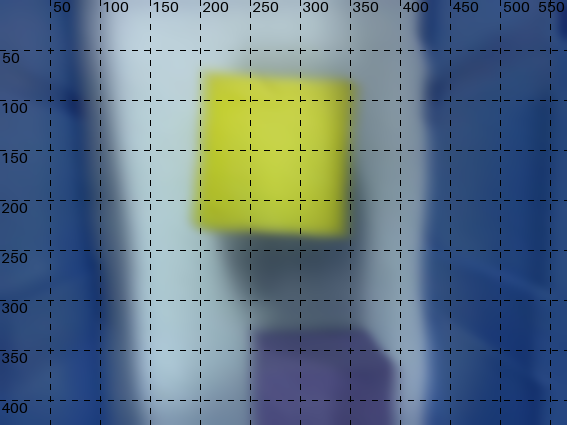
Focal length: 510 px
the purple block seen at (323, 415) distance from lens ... 21 cm
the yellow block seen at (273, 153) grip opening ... 6 cm
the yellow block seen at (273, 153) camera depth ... 19 cm
